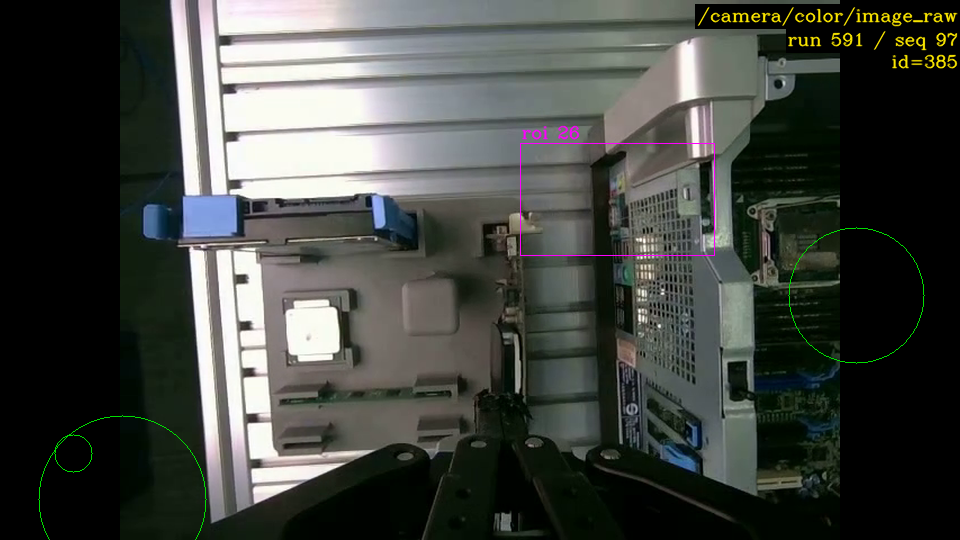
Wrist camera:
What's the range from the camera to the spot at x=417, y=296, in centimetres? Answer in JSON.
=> {"answer_cm": 23.3}
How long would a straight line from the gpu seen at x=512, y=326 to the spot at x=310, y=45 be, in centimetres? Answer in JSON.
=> {"answer_cm": 29.1}
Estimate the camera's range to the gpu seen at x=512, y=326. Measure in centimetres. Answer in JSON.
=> {"answer_cm": 31.1}
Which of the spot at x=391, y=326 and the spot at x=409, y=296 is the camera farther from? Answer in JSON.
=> {"answer": "spot at x=391, y=326"}
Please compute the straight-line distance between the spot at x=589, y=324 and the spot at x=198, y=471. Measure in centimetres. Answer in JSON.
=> {"answer_cm": 132.8}
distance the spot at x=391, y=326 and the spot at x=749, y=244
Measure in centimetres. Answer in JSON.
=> {"answer_cm": 30.6}
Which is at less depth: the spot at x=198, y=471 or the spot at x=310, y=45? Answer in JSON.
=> {"answer": "spot at x=310, y=45"}
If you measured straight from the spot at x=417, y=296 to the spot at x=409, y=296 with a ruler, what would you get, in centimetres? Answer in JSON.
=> {"answer_cm": 0.4}
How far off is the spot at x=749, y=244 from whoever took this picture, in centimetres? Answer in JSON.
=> {"answer_cm": 36.5}
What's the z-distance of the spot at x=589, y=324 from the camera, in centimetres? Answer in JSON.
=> {"answer_cm": 38.4}
